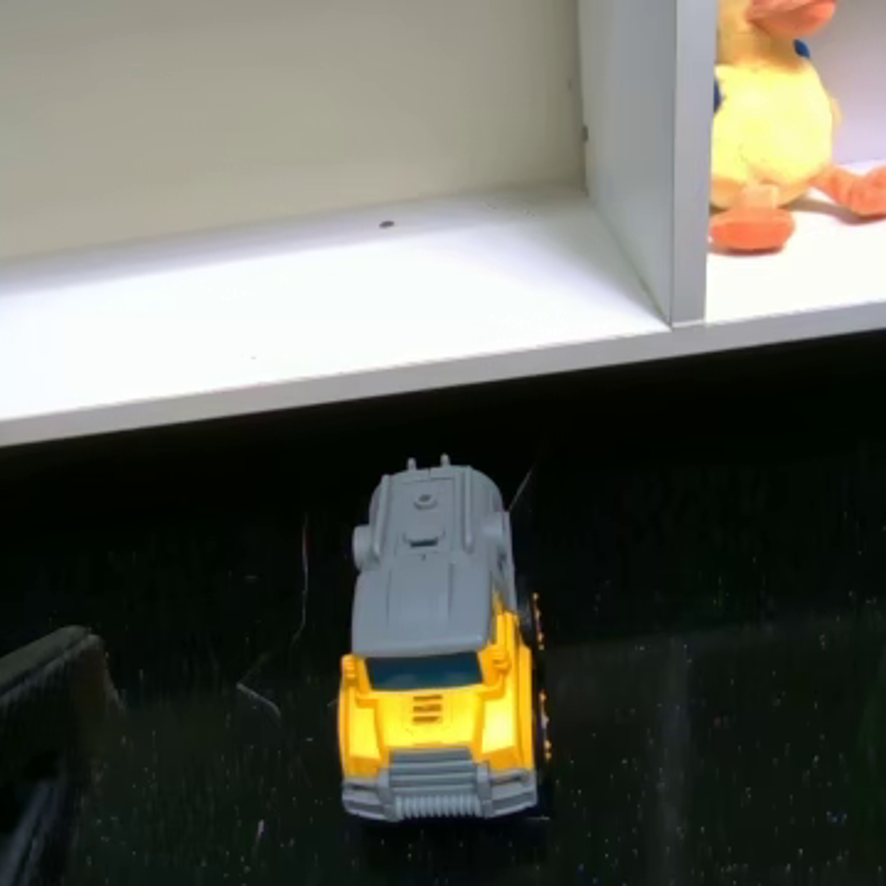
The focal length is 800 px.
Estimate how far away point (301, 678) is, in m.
0.303
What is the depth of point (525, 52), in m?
0.419
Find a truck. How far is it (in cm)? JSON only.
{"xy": [444, 749], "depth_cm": 21.4}
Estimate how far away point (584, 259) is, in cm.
36.0
